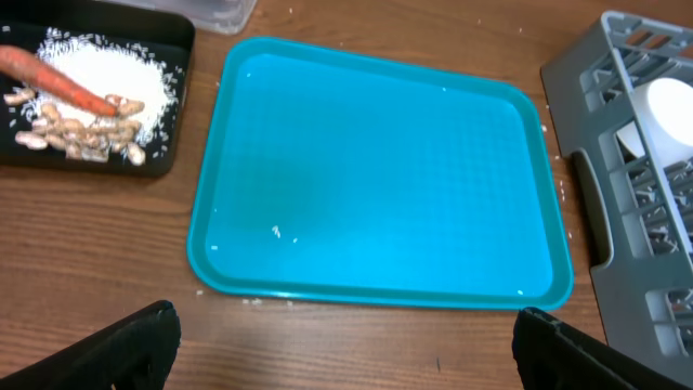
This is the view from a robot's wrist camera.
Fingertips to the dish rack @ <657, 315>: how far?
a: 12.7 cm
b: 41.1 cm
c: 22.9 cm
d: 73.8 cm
b

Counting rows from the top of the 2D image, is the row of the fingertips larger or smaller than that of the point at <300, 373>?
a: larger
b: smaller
b

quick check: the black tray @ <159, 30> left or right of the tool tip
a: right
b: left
b

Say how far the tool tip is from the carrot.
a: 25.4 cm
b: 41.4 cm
b

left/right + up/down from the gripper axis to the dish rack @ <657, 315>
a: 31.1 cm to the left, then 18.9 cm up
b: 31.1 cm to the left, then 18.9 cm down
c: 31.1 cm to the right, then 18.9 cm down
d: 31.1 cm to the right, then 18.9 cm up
c

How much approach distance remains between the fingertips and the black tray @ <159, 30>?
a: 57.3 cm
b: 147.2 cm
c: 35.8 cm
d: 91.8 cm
c

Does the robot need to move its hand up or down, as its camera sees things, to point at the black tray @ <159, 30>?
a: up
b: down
a

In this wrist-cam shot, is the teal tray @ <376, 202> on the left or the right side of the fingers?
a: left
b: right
b

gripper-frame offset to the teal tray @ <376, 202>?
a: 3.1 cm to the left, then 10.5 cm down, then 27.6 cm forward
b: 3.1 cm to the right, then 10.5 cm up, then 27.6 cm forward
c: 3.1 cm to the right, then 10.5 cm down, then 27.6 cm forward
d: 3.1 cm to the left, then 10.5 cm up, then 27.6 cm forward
c

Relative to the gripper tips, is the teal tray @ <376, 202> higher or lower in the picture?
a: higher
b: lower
a

